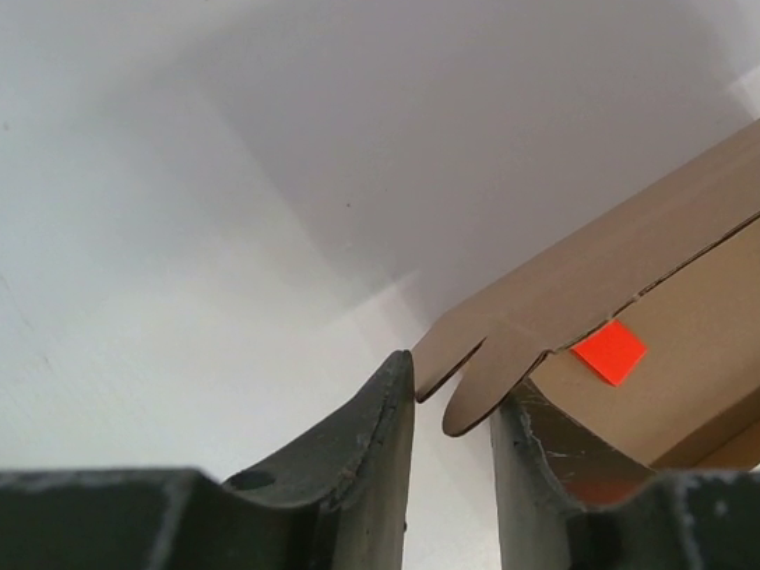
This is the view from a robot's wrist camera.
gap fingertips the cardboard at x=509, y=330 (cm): 3
